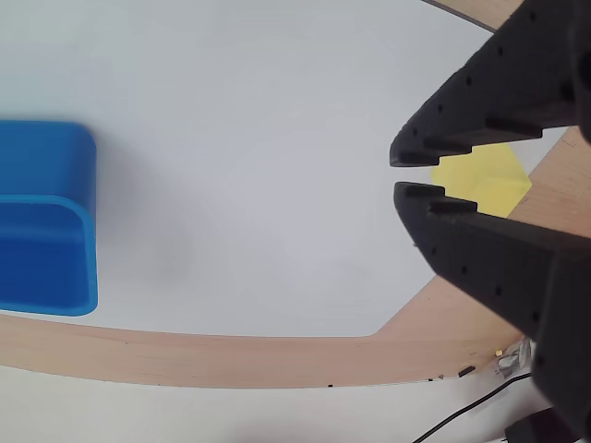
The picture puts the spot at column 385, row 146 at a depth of 28.1 cm.
